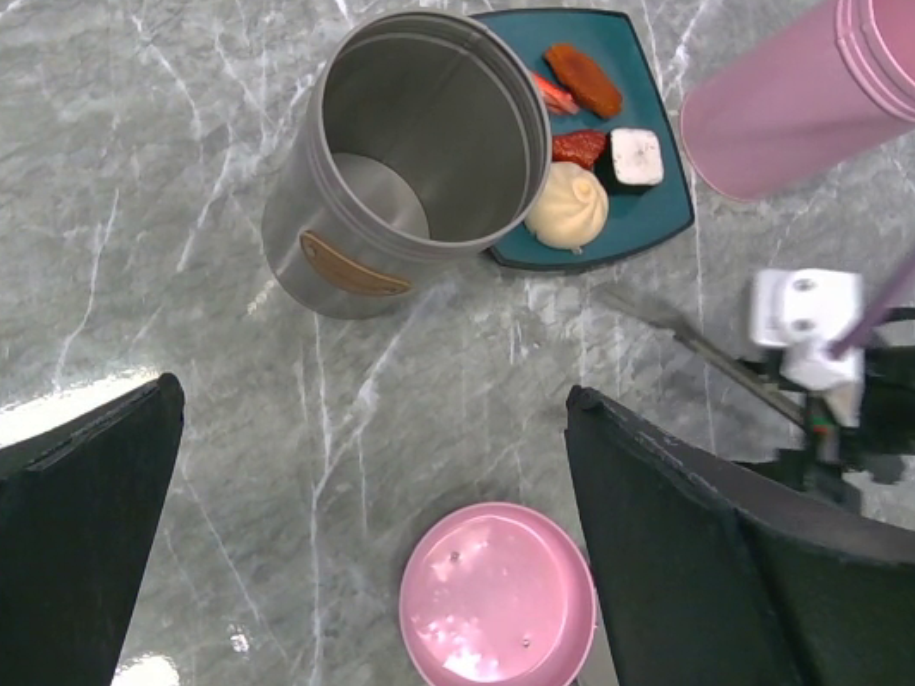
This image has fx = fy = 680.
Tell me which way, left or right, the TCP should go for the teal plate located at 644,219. right
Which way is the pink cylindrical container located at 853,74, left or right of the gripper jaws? right
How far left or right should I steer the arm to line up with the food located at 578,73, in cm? right 13 cm
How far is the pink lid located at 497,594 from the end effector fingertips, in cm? 29 cm
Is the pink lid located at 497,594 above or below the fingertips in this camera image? below
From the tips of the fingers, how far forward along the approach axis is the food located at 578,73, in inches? 14 in
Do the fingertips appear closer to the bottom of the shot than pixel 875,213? yes
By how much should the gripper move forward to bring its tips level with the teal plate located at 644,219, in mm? 278 mm
